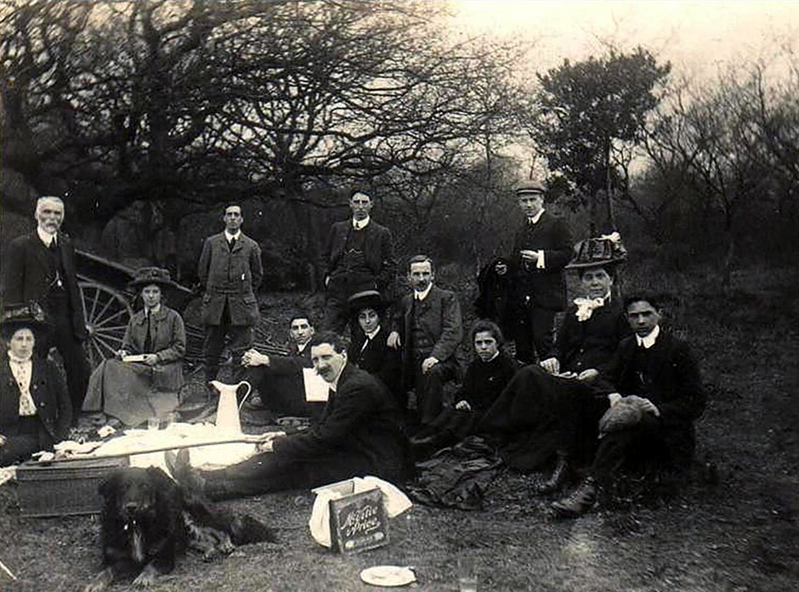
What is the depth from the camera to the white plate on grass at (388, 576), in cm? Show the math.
Edge pixels: (359, 576), (416, 576)
Real size across the line of sight ≈ 21.1 cm
Apparent size = 416 - 359 = 57 px
Focal length ≈ 790 px
Distance from the camera = focal length * real size / apparent size = 790 * 21.1 / 57 = 292.4 cm
